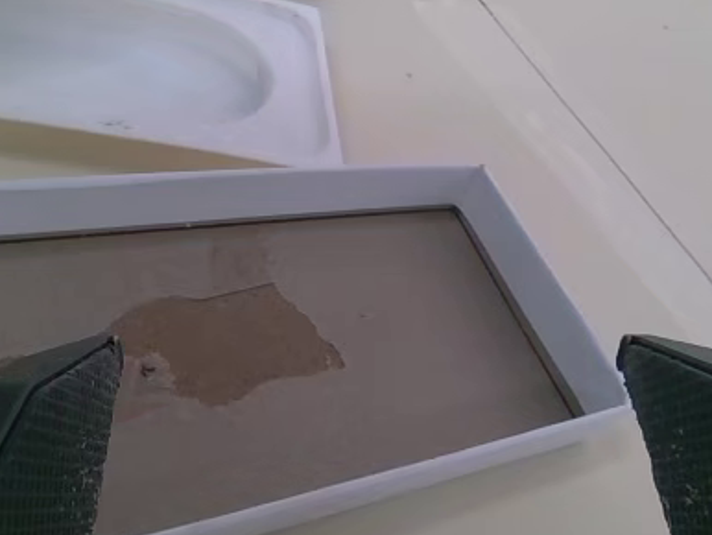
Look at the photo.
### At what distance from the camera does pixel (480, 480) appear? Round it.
0.19 meters.

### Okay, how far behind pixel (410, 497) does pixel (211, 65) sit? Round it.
0.08 meters.

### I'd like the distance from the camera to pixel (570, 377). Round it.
0.22 meters.

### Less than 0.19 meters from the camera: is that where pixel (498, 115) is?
No.

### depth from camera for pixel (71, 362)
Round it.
0.08 meters.

